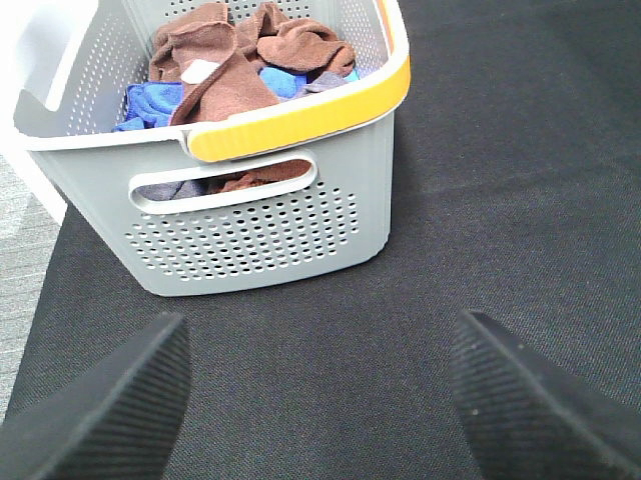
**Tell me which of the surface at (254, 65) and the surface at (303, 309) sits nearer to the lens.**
The surface at (303, 309)

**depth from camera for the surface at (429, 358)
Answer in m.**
Around 0.370 metres

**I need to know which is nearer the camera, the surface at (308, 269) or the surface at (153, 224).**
The surface at (153, 224)

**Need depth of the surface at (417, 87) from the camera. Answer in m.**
Around 0.583 metres

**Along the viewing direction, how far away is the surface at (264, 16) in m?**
Around 0.582 metres

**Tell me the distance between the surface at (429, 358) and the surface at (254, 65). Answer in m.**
Around 0.365 metres

